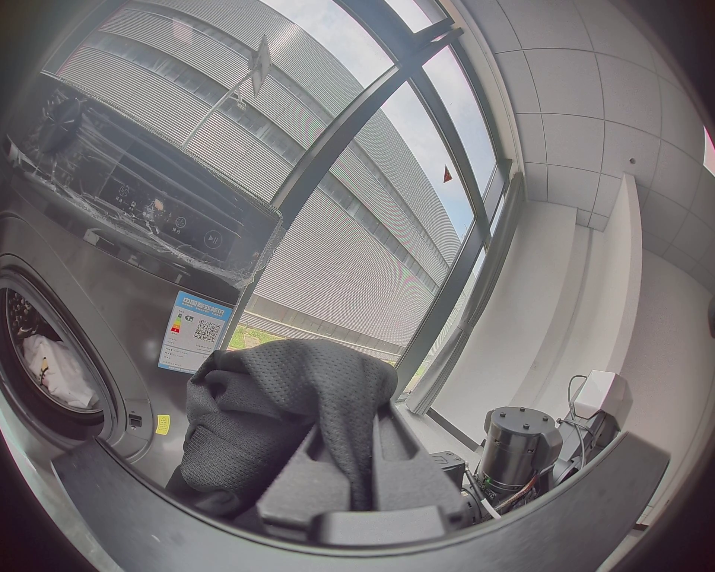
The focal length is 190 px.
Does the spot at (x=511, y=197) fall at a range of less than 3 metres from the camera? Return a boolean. True
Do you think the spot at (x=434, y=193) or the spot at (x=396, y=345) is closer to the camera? The spot at (x=434, y=193).
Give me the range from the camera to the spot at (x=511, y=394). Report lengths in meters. 1.40 metres.
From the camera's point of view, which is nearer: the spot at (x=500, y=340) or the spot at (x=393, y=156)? The spot at (x=393, y=156).
